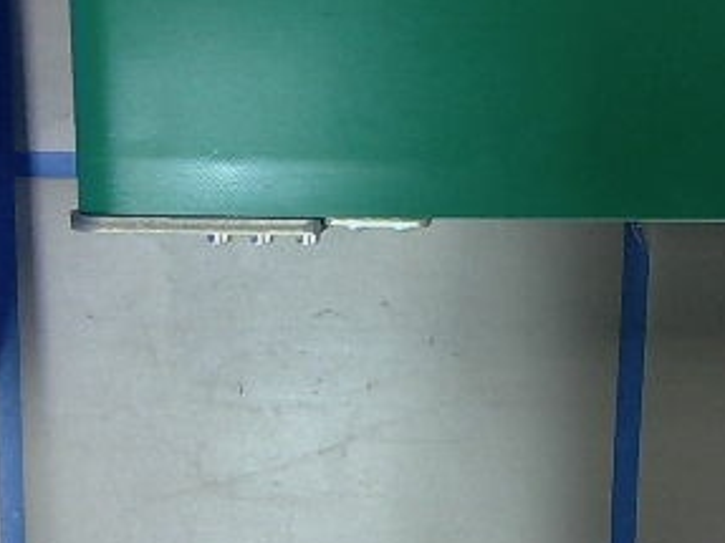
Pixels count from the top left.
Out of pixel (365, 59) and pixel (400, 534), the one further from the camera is pixel (400, 534).
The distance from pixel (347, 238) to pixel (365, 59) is 4in.
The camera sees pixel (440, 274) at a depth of 18in.
